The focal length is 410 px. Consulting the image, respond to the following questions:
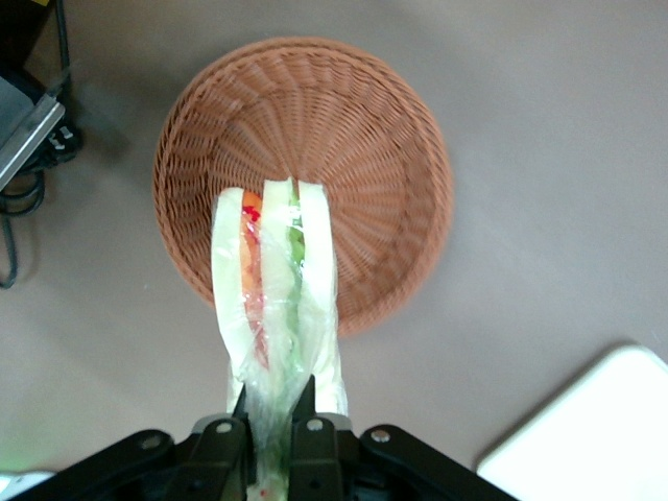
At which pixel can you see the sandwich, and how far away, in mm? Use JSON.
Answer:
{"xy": [273, 292], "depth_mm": 141}

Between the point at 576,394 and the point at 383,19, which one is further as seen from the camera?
the point at 576,394

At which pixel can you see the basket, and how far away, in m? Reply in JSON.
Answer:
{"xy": [344, 136], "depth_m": 0.412}

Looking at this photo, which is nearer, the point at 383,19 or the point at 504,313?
the point at 383,19

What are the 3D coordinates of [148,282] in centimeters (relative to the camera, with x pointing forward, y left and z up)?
(48.9, 22.8, -3.2)

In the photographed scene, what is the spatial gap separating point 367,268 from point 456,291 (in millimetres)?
107

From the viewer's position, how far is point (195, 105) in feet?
1.26

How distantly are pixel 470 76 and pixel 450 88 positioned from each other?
22 millimetres

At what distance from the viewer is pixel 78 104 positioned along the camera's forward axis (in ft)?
1.44

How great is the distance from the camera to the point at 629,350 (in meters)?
0.46

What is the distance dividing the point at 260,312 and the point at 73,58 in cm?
44.6

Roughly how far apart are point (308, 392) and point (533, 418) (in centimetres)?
46.1

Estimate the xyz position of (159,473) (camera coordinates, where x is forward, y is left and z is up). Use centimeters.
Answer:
(10.2, 4.5, -5.5)

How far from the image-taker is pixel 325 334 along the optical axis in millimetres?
145

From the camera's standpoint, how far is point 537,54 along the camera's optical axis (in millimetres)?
391

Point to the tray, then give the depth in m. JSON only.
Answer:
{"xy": [585, 428], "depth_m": 0.489}

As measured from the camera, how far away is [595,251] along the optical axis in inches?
17.14

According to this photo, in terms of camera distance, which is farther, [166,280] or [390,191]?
[166,280]

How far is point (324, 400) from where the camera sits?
14.9 centimetres

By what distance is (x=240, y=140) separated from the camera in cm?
42.3
